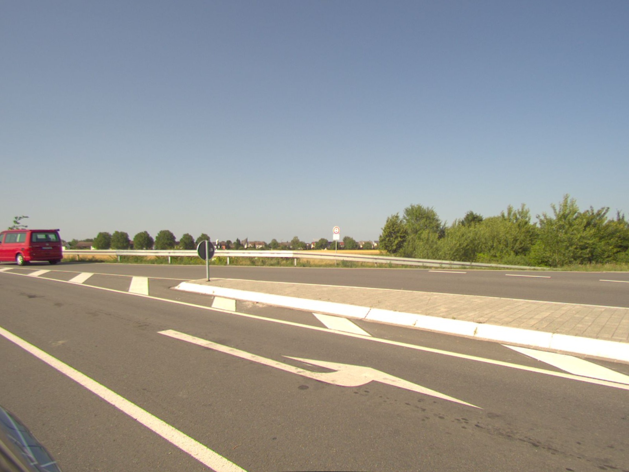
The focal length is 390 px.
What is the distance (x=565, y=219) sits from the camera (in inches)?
1176

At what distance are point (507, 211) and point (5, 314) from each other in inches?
1484

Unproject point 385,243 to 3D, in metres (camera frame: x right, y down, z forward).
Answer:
(6.30, 0.61, 34.56)

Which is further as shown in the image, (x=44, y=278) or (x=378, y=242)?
(x=378, y=242)

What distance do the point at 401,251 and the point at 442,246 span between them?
11.0 metres

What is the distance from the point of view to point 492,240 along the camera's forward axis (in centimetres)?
3378

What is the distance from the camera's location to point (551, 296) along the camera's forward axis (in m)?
9.41

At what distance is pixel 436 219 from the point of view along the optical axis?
67.6m

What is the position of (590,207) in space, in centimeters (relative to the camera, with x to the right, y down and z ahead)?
(2356, -236, 3265)

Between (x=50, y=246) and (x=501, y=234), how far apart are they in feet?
105

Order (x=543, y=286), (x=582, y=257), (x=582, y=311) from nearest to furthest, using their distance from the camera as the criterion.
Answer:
(x=582, y=311) → (x=543, y=286) → (x=582, y=257)

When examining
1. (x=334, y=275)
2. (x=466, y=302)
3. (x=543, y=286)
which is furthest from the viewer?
(x=334, y=275)

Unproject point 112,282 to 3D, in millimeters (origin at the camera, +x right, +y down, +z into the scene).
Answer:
(-6893, 1551, 13692)

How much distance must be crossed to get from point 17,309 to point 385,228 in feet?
94.3

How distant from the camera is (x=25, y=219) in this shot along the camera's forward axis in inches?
1536

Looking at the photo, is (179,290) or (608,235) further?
(608,235)

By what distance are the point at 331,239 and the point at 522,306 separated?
25427 mm

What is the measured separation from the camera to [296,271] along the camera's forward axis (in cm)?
1679

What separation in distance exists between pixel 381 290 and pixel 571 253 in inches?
990

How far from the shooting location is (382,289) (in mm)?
11009

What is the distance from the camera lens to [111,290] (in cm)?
1181

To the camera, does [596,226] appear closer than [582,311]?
No

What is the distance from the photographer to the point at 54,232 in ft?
72.4
